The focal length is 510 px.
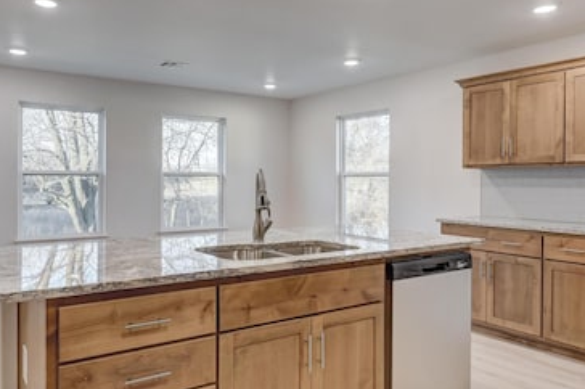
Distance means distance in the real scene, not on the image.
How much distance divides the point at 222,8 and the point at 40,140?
2945 mm

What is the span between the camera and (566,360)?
366 centimetres

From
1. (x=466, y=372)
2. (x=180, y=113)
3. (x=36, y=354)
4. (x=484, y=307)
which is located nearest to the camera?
(x=36, y=354)

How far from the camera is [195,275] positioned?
1798mm

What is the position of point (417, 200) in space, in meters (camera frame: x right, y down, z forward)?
(1.30, 0.06, 5.43)

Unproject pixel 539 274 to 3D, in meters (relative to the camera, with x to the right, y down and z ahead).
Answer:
(1.78, 0.58, 3.78)

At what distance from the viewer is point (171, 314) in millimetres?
1768

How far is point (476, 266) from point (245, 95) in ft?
12.3

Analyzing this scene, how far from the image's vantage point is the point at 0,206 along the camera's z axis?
493 centimetres

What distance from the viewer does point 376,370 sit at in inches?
94.7

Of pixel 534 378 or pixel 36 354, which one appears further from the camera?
pixel 534 378

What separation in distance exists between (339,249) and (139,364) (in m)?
1.14

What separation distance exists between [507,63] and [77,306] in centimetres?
421

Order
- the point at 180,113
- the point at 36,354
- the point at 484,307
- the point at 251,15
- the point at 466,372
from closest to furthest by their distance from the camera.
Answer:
the point at 36,354 → the point at 466,372 → the point at 251,15 → the point at 484,307 → the point at 180,113

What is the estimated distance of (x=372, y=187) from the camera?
240 inches

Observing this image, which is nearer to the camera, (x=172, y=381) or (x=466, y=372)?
(x=172, y=381)

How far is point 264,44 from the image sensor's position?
167 inches

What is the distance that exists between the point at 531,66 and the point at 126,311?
3703 mm

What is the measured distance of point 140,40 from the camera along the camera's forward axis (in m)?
4.08

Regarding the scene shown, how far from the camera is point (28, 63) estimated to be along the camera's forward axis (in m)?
4.81

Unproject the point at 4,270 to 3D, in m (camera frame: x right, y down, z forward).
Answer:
(-1.03, 0.27, 1.75)

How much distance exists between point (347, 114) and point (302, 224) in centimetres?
166

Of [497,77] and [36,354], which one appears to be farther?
[497,77]
